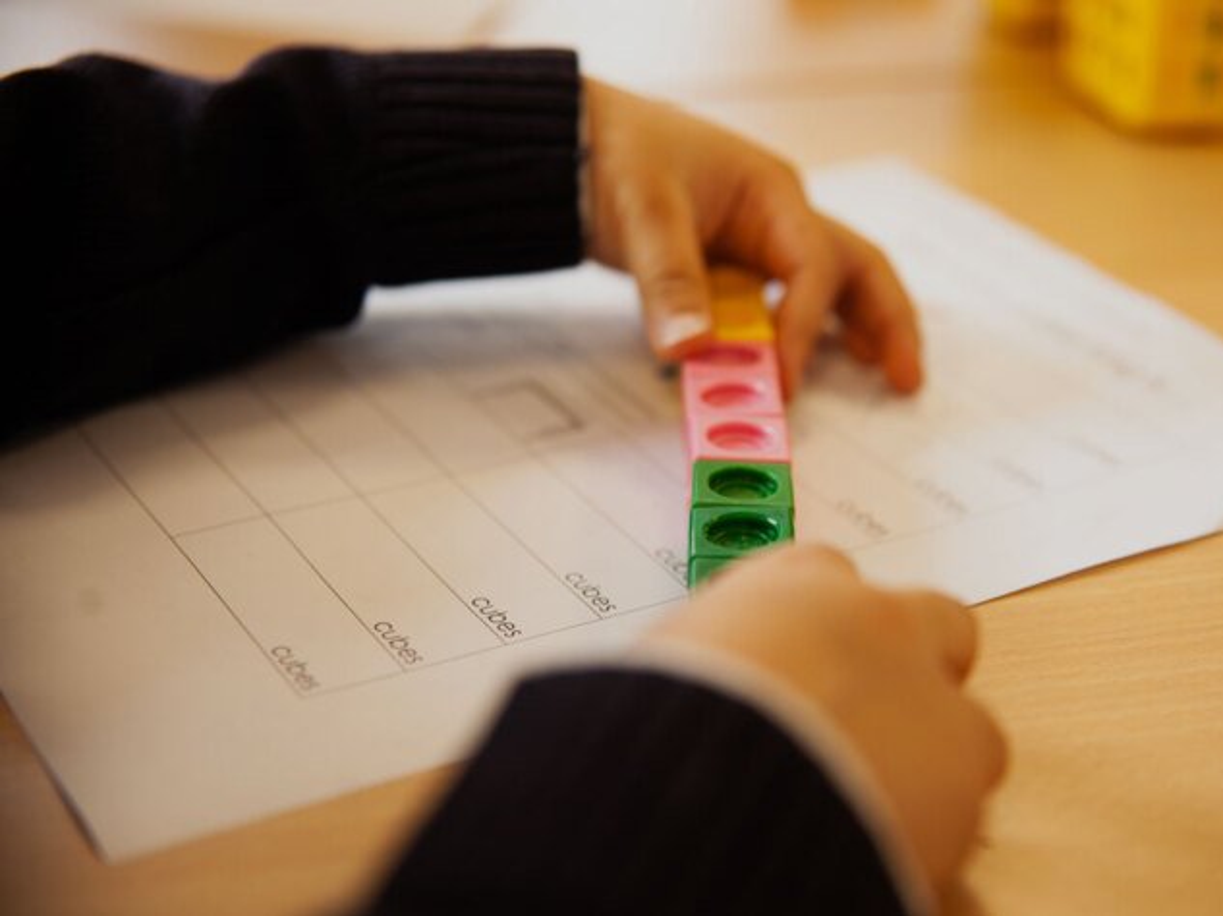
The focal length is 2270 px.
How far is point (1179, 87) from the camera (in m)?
0.641
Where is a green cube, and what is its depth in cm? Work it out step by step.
Location: (740, 484)
Edge pixels: (690, 482), (793, 487)
Size in the image = sqrt((793 - 690)**2 + (487 - 482)**2) = 103 px
Physical size ~ 2.0 cm
Depth = focal length * physical size / size in the image = 2270 * 2.0 / 103 = 44.1 cm
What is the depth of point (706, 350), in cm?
49.5
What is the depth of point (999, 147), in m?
0.645
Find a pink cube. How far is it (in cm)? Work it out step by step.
Location: (737, 437)
Edge pixels: (686, 433), (787, 441)
Size in the image = sqrt((787 - 686)**2 + (441 - 433)**2) = 101 px
Physical size ~ 2.0 cm
Depth = focal length * physical size / size in the image = 2270 * 2.0 / 101 = 45.0 cm
